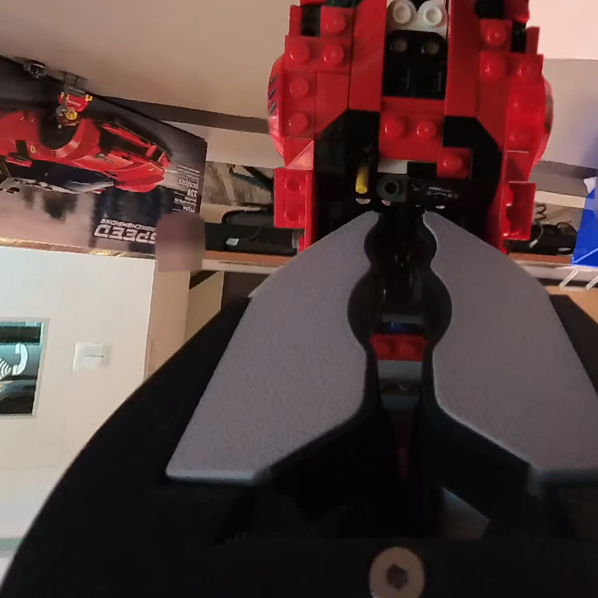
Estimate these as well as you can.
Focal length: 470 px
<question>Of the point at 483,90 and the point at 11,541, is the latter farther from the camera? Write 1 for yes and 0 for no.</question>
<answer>1</answer>
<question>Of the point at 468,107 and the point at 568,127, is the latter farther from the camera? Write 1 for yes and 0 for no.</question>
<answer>1</answer>
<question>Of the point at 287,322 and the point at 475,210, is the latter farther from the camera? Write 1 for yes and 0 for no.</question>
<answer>1</answer>
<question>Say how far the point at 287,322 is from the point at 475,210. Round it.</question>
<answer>6 cm.</answer>
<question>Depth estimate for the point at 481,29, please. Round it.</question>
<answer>10 cm.</answer>
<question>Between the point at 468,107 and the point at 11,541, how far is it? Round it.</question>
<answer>533 cm.</answer>
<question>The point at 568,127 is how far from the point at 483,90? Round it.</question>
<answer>37 cm.</answer>
